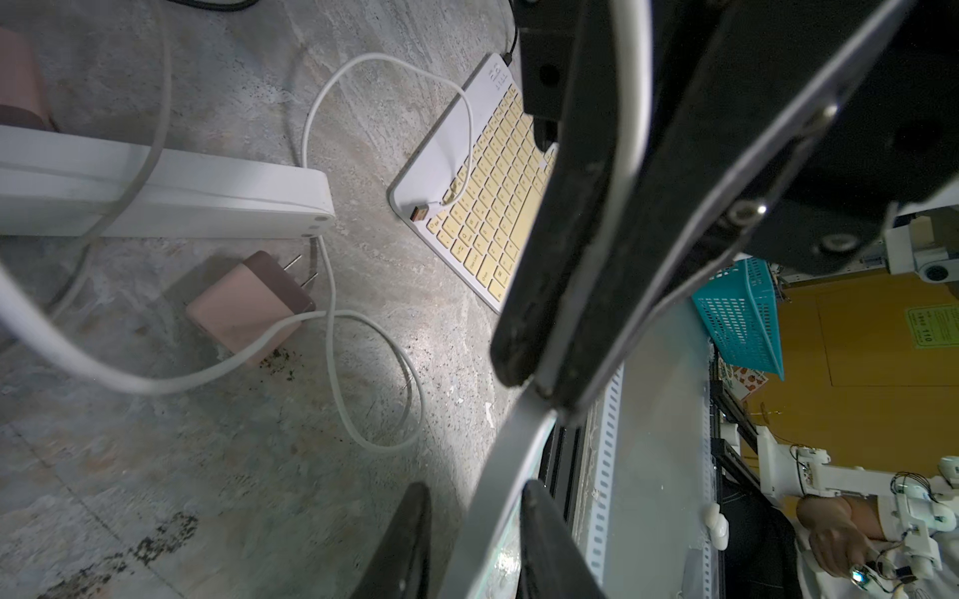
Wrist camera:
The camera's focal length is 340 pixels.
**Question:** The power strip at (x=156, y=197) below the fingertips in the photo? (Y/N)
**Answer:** N

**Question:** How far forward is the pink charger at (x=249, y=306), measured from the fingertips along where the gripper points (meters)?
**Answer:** 0.091 meters

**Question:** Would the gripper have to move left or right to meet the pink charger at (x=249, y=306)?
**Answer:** Left

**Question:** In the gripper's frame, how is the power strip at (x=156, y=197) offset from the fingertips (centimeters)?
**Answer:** Left 13.1 centimeters, up 6.3 centimeters, forward 8.1 centimeters

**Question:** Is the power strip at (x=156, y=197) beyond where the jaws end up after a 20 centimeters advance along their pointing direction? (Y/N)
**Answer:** N

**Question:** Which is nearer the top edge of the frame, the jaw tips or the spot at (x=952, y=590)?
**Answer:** The jaw tips

